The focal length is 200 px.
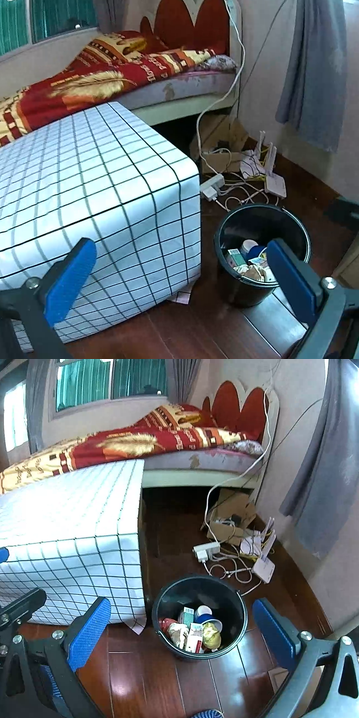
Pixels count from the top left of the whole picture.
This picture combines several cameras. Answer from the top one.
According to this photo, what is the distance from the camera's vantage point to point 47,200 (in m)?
0.276

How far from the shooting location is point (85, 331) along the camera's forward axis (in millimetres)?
379

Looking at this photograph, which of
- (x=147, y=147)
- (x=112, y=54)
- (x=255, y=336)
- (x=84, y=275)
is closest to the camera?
(x=84, y=275)

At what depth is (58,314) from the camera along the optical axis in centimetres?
6.6

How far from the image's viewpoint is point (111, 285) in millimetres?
343

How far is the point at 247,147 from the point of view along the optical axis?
1.177 metres

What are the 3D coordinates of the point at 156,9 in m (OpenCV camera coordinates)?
(-0.202, -1.507, 1.305)

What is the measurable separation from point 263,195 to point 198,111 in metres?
0.527

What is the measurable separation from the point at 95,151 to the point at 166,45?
4.691 feet

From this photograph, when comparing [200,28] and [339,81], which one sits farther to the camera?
[200,28]

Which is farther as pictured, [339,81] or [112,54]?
[112,54]

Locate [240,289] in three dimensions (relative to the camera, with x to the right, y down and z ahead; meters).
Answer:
(0.142, 0.253, 0.400)

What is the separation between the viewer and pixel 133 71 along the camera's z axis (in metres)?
0.723

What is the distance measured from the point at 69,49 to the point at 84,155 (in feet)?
6.393

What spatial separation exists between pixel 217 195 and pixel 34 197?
2.289ft

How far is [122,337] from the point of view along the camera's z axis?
0.435 meters

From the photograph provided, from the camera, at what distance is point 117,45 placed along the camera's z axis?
49.45 inches
